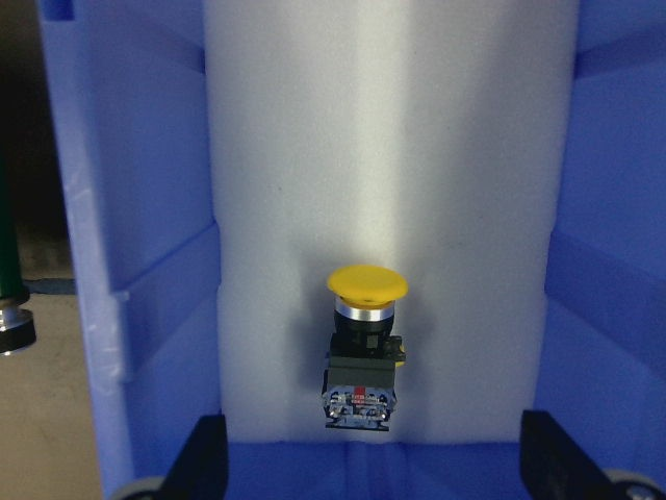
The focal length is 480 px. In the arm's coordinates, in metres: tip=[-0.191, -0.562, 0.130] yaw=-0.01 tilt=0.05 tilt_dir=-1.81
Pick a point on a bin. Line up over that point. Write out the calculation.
Bin: at (126, 61)
Spot straight below the gripper: (361, 346)
Error right in the image ~ -0.072 m
Error up in the image ~ 0.118 m
Image right, in the arm's axes = (cos(yaw), sin(yaw)) = (cos(-0.01), sin(-0.01)) = (1.000, -0.010)
Image up, in the arm's axes = (-sin(yaw), cos(yaw)) = (0.010, 1.000)
Move = error right * image right + error up * image up = -0.072 * (1.000, -0.010) + 0.118 * (0.010, 1.000) = (-0.071, 0.119) m
Target = tip + move = (-0.191, -0.562) + (-0.071, 0.119) = (-0.262, -0.443) m
Distance to move = sqrt((-0.071)**2 + 0.119**2) = 0.139 m
Lined up already (within 0.02 m)? 0.139 >= 0.02, so no
